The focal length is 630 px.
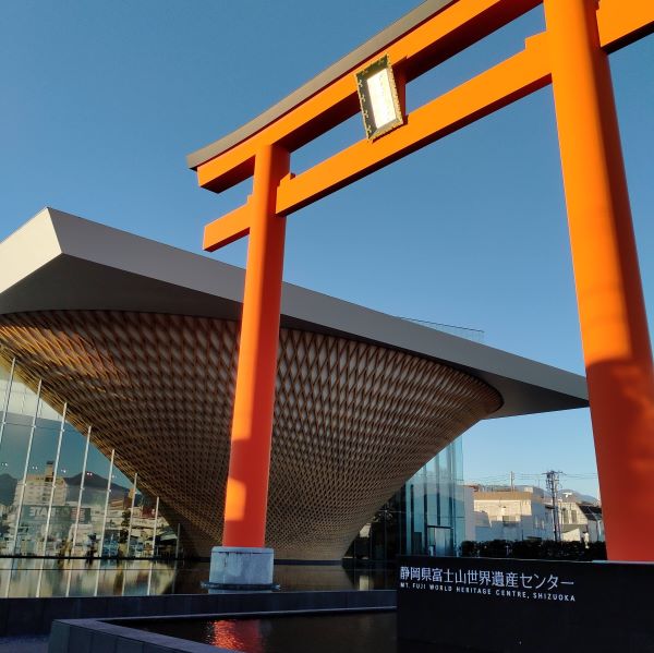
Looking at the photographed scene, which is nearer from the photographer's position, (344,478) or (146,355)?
(146,355)

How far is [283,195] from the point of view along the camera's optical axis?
1160cm

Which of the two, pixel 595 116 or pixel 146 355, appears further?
pixel 146 355

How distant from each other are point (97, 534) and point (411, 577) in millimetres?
16642

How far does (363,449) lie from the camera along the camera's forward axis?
21219 millimetres

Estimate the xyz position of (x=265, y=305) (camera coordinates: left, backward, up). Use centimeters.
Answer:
(108, -1105, 36)

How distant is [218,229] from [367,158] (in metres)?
4.33

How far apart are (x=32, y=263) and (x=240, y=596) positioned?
8.58 meters

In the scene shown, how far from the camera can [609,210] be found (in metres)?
6.67

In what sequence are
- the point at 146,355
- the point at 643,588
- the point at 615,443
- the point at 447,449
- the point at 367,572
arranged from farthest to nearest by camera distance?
the point at 447,449, the point at 367,572, the point at 146,355, the point at 615,443, the point at 643,588

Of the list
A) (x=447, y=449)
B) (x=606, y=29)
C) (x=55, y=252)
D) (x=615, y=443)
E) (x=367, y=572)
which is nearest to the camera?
(x=615, y=443)

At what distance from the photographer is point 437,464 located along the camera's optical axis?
1202 inches

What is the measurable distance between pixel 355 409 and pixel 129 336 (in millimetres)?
7117

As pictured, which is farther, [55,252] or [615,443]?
[55,252]

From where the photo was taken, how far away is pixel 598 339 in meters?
6.44

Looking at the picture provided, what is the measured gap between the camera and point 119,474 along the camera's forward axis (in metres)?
21.4

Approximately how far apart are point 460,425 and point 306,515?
660 centimetres

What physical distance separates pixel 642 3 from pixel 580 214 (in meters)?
2.62

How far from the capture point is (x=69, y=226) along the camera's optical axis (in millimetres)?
12375

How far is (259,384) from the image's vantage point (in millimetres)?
10688

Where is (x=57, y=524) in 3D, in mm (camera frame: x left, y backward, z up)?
(8359, -19531, -6147)

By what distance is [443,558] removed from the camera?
647 cm

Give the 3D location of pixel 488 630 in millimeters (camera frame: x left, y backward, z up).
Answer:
(-1489, -5797, -2797)
